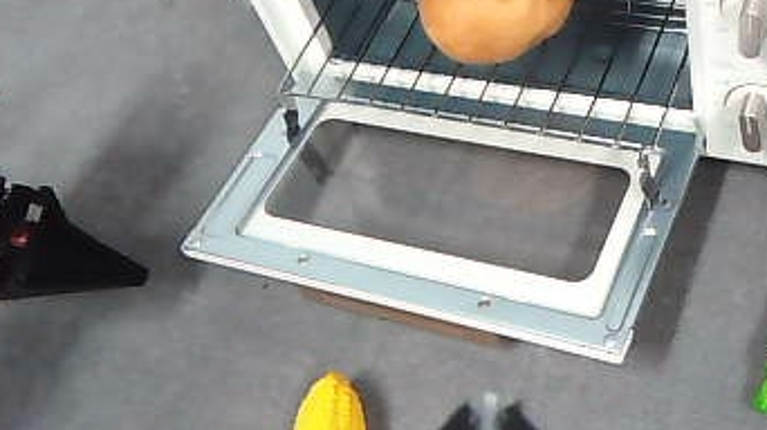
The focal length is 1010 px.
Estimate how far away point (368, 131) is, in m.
0.725
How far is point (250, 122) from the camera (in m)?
0.753
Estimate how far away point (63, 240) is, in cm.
61.1
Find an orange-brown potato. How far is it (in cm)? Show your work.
Location: (501, 1)
Edge pixels: (420, 6), (570, 6)
Size in pixels = 570 - 420 = 150 px
Real size ≈ 8.8 cm
Depth = focal length · real size / size in pixels = 1010 · 8.8 / 150 = 59.3 cm
